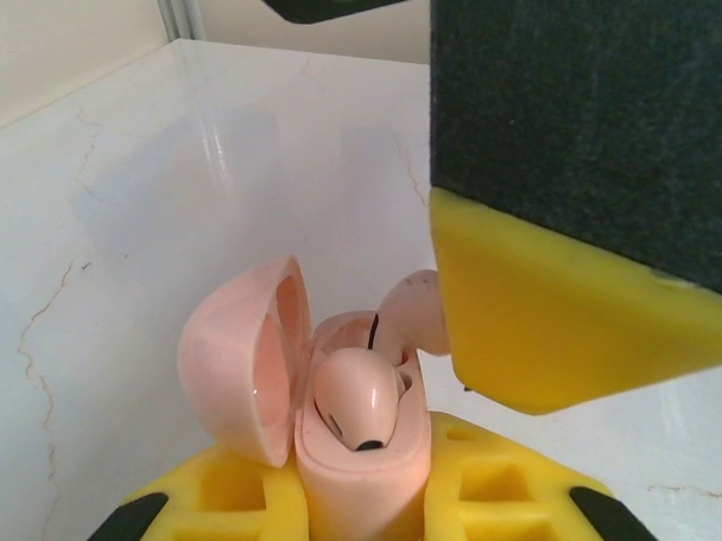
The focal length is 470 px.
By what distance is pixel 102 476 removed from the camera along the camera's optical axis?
0.666 feet

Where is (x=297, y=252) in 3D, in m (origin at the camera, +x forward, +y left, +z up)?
(0.308, 0.042, 0.012)

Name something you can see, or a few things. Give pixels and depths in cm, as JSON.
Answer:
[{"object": "pink charging case", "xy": [367, 482], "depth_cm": 6.3}]

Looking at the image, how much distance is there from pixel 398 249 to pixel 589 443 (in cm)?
15.5

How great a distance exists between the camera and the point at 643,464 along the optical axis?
0.200 meters

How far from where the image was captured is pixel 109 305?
27.7 centimetres

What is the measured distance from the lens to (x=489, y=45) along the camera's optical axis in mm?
45

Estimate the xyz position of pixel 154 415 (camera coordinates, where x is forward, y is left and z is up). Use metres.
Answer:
(0.224, 0.099, -0.070)

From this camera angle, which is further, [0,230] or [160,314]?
[0,230]

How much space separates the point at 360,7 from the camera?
12.3cm

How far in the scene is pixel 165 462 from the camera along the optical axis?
0.679 feet

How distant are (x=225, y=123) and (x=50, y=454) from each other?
0.326 m

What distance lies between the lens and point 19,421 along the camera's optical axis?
0.731ft

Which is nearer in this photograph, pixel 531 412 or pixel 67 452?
pixel 531 412

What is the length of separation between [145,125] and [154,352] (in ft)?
0.944

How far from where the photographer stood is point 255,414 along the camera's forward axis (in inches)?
2.49

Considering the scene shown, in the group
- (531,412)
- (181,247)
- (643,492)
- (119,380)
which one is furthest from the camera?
(181,247)

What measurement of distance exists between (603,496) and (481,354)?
0.024 metres
